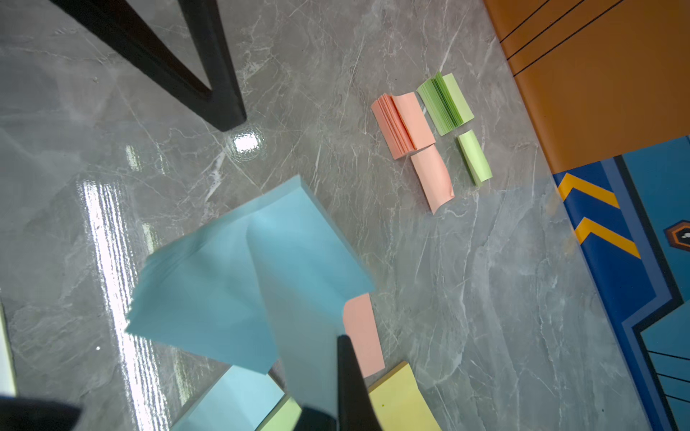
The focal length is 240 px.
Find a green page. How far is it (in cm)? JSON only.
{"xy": [468, 142], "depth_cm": 36.8}
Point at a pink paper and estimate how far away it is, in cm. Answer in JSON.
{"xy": [429, 166], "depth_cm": 34.4}
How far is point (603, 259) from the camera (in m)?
0.446
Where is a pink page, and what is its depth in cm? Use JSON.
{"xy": [406, 102], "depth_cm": 34.2}
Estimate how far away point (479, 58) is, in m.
0.435
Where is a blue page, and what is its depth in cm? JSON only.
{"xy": [243, 397], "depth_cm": 21.0}
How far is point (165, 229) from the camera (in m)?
0.220
